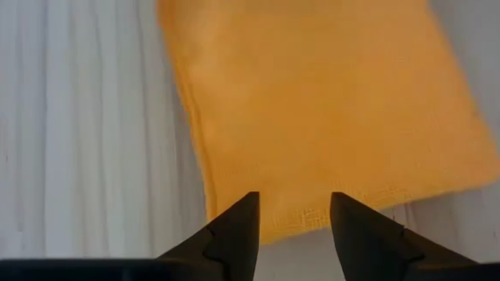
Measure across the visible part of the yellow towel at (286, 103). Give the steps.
Real span ~ 15.5 cm
Opposite edges: (192, 126), (455, 62)
Span in pixels = sqrt((455 - 192)**2 + (126 - 62)**2) = 271 px
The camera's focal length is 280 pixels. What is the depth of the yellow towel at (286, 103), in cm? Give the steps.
Distance = focal length * real span / span in pixels = 280 * 15.5 / 271 = 16.0 cm
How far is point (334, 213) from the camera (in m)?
0.100
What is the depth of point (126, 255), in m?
0.188
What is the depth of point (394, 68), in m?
0.155
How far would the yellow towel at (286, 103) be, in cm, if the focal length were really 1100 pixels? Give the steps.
Distance = focal length * real span / span in pixels = 1100 * 15.5 / 271 = 62.9 cm
